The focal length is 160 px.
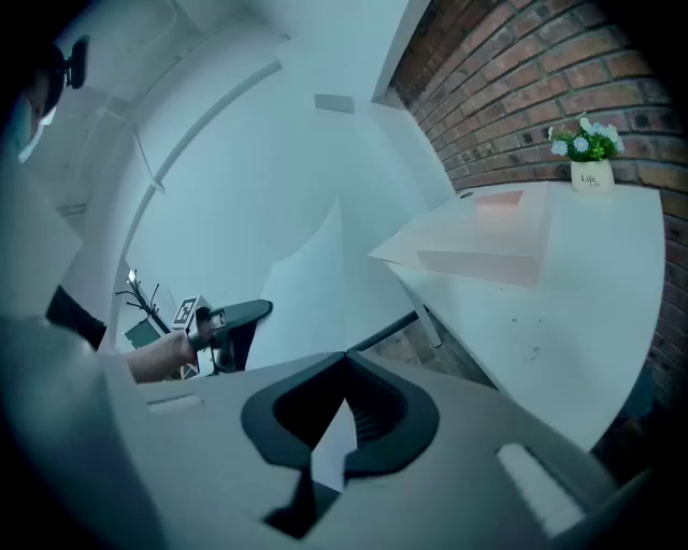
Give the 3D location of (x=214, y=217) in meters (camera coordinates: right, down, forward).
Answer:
(-0.923, -0.388, 0.908)

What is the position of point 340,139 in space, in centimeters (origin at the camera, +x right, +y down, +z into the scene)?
(-4.5, -78.9, 79.4)

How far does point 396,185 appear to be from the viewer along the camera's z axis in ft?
2.91

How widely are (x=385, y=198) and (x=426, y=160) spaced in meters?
0.31

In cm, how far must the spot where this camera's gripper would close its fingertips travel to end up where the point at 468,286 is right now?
26.5

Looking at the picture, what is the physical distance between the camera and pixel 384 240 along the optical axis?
3.293 ft

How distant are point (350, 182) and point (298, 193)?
0.32 metres

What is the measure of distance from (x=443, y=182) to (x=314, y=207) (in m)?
0.76

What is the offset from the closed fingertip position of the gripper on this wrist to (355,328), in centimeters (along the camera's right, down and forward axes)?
(6.4, 36.8, 110.4)

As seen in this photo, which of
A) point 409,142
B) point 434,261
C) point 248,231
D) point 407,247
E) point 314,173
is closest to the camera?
point 434,261

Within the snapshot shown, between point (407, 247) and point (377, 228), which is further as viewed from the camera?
point (377, 228)

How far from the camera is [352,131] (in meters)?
0.78

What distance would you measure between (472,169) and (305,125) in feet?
3.07

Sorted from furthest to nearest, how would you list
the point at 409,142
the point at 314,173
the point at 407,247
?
1. the point at 314,173
2. the point at 409,142
3. the point at 407,247

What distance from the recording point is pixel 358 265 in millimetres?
1054

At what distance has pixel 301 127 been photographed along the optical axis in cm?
75.9

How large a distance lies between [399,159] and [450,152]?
0.26 meters

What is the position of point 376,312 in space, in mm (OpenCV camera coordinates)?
(214, 286, 1172)

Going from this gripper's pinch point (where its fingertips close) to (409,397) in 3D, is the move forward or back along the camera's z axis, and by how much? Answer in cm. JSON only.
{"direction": "back", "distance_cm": 5.4}

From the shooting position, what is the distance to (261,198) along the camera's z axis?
0.89 metres

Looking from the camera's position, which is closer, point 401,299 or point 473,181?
point 473,181

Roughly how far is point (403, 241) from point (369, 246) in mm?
443

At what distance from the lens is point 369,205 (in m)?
0.93

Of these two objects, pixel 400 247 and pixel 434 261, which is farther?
pixel 400 247

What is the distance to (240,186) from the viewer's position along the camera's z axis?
0.86 metres

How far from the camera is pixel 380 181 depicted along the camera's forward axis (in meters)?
0.88

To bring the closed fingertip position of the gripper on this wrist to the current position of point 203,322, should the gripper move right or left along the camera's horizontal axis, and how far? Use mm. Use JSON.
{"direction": "left", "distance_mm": 224}
